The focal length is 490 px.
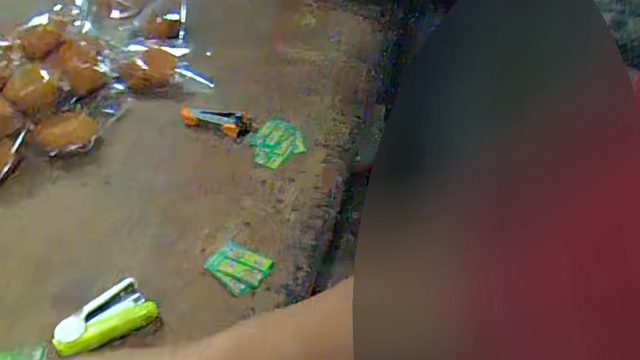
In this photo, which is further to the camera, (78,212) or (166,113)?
(166,113)

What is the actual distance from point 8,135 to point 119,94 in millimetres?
155

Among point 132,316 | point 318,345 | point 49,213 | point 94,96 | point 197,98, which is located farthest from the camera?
point 197,98

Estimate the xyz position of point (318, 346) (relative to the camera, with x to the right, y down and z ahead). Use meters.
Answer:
(-0.002, 0.129, 0.374)

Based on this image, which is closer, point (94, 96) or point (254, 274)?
point (254, 274)

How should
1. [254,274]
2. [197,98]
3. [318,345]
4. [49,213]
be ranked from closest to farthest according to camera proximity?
1. [318,345]
2. [254,274]
3. [49,213]
4. [197,98]

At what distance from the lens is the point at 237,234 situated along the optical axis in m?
0.553

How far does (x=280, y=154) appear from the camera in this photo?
0.651 meters

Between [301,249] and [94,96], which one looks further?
[94,96]

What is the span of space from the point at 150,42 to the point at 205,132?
0.650 ft

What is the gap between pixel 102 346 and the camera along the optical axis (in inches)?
16.95

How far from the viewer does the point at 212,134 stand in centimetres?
67.2

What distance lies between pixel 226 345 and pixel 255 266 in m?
0.155

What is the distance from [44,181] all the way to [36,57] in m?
0.200

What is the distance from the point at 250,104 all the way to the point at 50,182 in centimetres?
32.9

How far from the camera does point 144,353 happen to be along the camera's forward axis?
0.343 m

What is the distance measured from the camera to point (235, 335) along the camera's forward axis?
36.0 centimetres

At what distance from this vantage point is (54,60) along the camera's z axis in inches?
27.32

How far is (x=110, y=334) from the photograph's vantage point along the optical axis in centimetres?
43.4

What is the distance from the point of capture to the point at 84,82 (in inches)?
27.90

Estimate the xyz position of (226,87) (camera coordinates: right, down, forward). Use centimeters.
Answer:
(-15.1, -14.8, 77.8)

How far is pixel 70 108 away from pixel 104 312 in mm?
345

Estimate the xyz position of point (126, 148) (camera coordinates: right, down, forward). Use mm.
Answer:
(-272, -44, 681)
